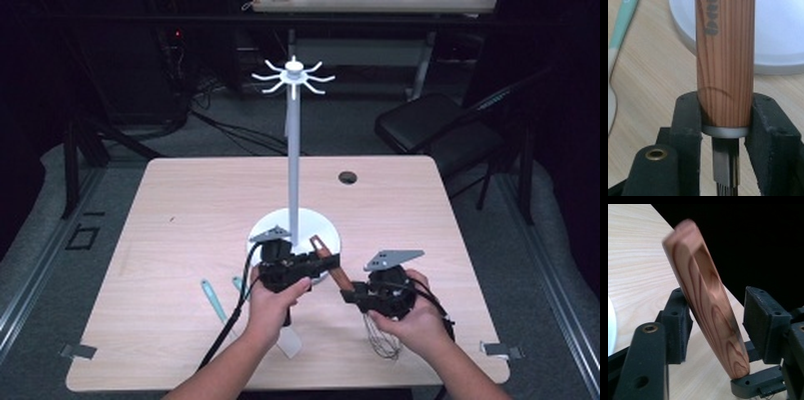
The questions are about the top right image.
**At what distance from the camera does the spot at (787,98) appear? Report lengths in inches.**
approx. 8.1 inches

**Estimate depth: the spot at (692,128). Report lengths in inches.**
approx. 3.0 inches

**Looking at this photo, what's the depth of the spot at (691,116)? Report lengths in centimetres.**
approx. 8.2 centimetres

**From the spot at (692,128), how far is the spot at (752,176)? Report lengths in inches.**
approx. 4.8 inches

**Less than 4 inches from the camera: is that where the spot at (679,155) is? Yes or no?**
yes

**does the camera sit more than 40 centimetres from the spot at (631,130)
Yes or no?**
no

